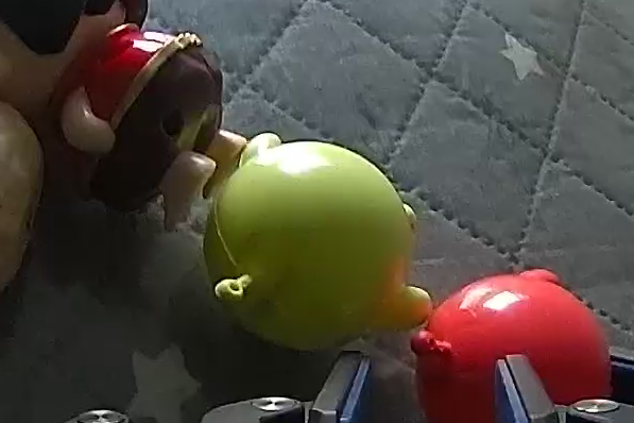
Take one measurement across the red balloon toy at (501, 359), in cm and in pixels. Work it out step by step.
Physical size ~ 4.4 cm
Edge pixels: (421, 403), (590, 312)
Size in pixels = sqrt((590 - 421)**2 + (403 - 312)**2) = 192 px
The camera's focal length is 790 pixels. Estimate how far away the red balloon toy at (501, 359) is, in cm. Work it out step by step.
Depth = focal length * physical size / size in pixels = 790 * 4.4 / 192 = 18.1 cm
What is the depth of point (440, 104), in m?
0.28
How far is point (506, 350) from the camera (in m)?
0.17
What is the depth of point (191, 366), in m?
0.18
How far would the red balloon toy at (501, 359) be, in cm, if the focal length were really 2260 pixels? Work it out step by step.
Depth = focal length * physical size / size in pixels = 2260 * 4.4 / 192 = 51.8 cm
